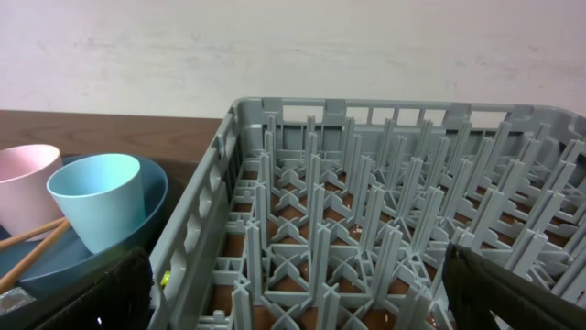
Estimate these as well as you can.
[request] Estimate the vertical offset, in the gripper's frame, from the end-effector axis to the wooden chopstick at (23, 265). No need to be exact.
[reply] 0.10 m down
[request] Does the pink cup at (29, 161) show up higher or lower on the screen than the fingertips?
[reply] higher
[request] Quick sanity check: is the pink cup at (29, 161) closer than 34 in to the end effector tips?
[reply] yes
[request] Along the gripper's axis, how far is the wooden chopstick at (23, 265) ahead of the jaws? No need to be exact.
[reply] 0.11 m
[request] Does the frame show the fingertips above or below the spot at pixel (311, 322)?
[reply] above
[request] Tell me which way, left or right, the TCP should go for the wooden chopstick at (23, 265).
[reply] left
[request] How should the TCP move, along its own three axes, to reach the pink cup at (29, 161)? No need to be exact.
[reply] 0.28 m left, then 0.06 m down, then 0.21 m forward
